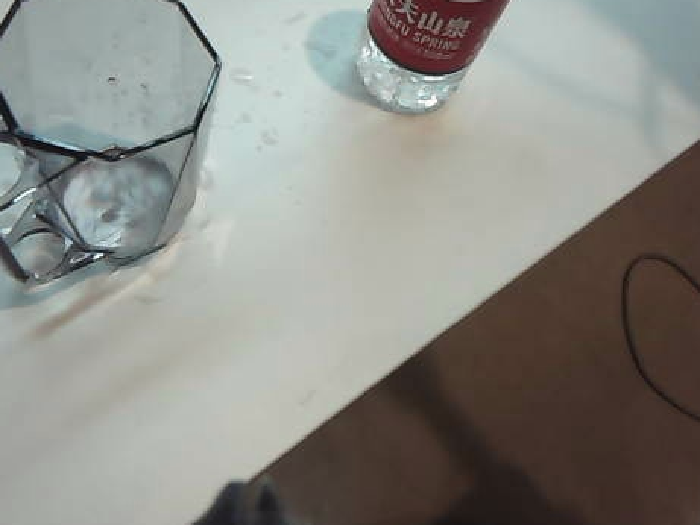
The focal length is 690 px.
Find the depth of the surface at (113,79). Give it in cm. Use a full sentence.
The z-distance from the camera to the surface at (113,79) is 28.5 cm.
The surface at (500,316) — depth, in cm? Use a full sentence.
The range from the camera to the surface at (500,316) is 123.7 cm.
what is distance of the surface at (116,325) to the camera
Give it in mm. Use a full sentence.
The surface at (116,325) sits 302 mm from the camera.
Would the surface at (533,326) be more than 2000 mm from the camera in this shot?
No.
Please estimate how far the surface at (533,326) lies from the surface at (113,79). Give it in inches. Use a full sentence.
The direct distance between the surface at (533,326) and the surface at (113,79) works out to 42.0 in.
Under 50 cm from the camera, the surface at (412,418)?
No.
